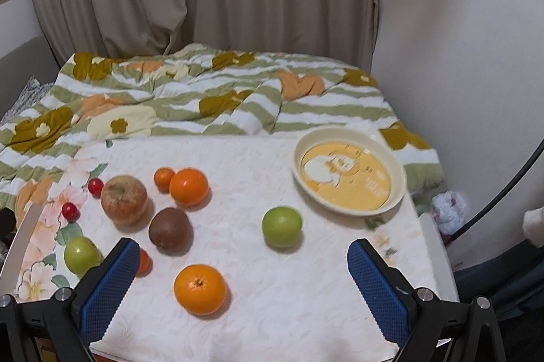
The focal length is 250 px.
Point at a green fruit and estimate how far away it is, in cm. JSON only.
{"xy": [281, 223], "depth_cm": 28.3}
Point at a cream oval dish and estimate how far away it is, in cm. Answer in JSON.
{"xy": [347, 170], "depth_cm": 39.1}
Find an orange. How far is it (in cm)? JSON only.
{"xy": [200, 289], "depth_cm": 22.8}
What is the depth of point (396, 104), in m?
1.027
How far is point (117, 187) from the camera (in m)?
0.310
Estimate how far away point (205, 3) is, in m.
1.140
